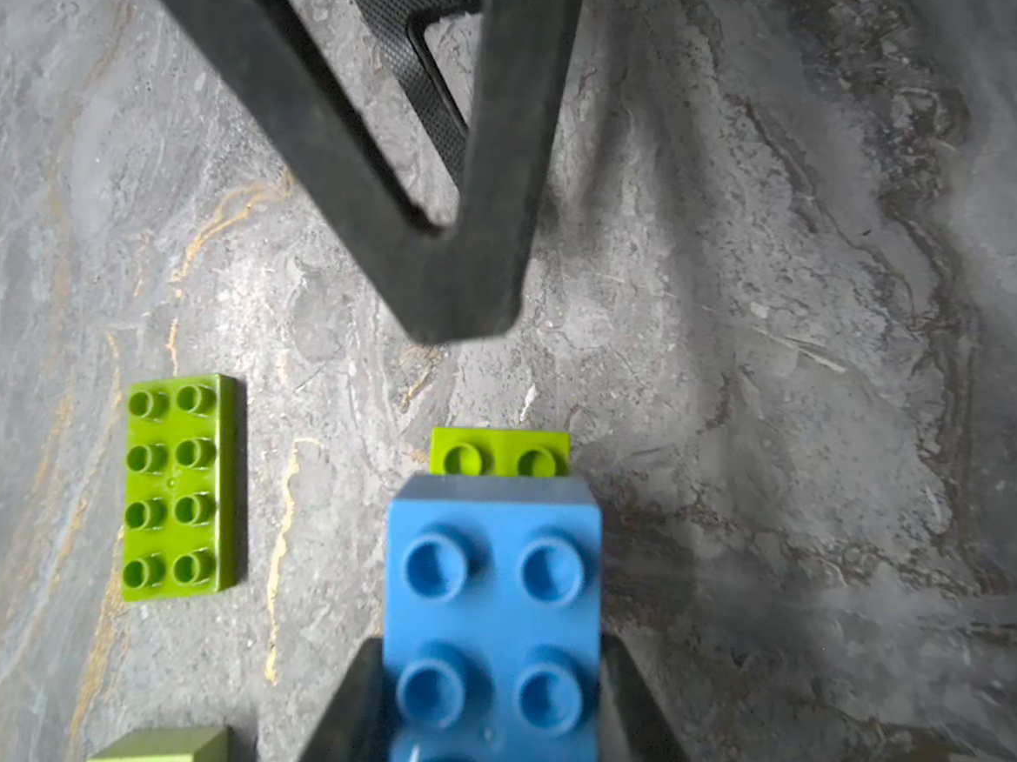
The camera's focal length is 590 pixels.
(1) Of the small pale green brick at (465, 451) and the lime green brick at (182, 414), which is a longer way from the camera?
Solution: lime green brick
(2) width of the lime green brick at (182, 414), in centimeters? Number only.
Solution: 3.5
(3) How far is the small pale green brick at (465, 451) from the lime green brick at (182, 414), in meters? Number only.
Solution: 0.105
